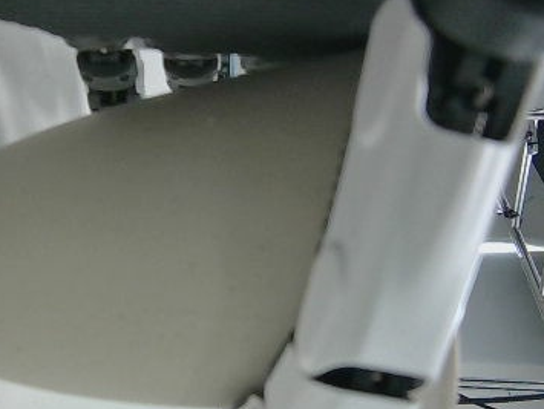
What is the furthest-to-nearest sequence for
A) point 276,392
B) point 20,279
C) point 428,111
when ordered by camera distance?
1. point 20,279
2. point 276,392
3. point 428,111

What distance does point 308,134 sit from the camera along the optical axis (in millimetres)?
106

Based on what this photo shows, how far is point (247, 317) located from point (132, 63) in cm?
8.4

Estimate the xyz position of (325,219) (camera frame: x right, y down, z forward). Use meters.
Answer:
(0.007, 0.002, 0.101)

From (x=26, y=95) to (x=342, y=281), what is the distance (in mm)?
175

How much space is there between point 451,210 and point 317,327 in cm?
2.2

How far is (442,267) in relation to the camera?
0.081 metres

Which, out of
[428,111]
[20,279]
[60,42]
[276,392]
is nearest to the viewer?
[428,111]

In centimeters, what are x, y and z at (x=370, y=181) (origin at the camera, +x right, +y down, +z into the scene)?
(1.1, -0.2, 7.9)

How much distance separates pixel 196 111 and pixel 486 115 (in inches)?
2.18

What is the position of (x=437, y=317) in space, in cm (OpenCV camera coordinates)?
(1.9, 1.3, 8.4)

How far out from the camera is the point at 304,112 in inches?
4.22

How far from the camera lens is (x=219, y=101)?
116 millimetres

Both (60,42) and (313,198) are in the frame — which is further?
(60,42)

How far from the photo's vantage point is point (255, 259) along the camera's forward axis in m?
0.107

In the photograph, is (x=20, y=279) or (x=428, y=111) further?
(x=20, y=279)

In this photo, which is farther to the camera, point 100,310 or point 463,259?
point 100,310

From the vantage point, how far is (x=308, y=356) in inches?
3.54

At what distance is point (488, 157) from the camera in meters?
0.075

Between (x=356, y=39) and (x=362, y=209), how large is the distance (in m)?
0.030

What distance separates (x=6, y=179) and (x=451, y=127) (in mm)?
88

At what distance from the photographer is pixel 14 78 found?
0.219 meters

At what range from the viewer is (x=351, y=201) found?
82mm
